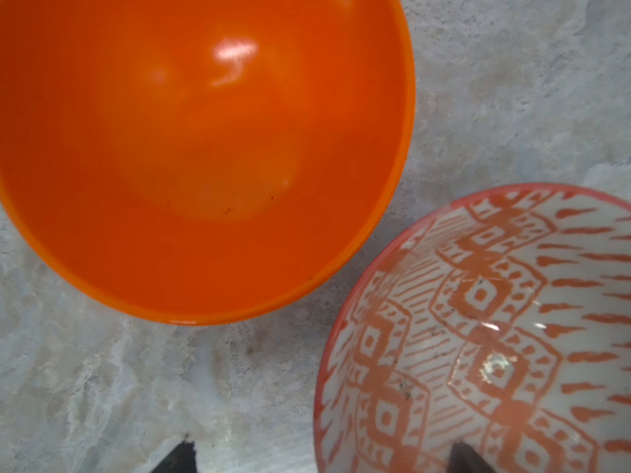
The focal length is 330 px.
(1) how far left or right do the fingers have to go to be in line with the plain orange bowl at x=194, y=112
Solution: Looks like 1.9 inches left.
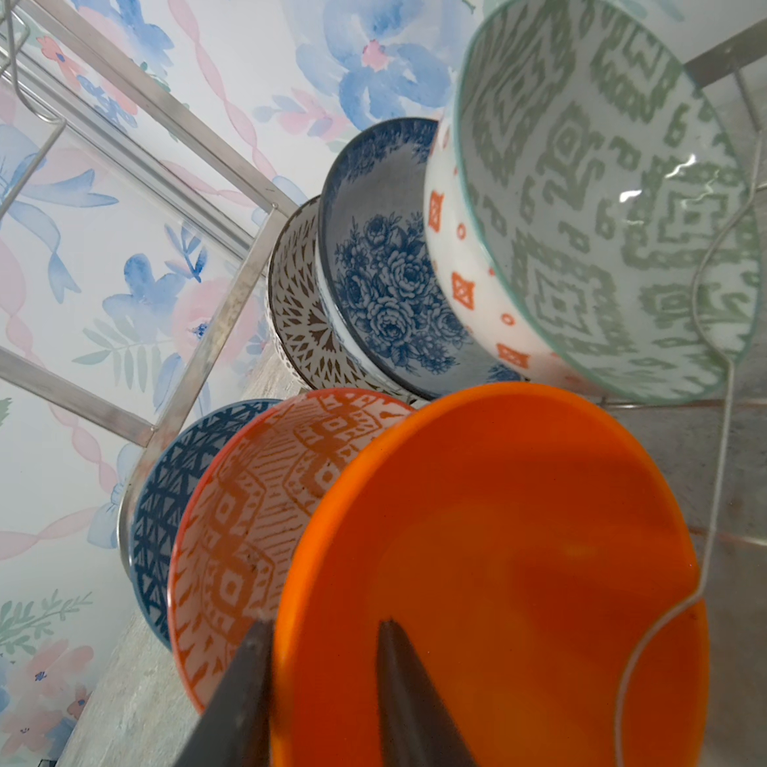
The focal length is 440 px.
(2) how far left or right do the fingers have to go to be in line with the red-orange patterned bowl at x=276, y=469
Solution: Looks like 0.9 inches left.
